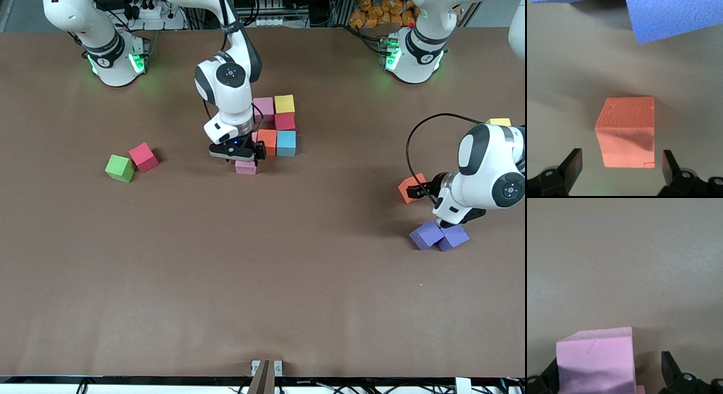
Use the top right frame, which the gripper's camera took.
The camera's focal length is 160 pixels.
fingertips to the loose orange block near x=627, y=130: 3.3 cm.
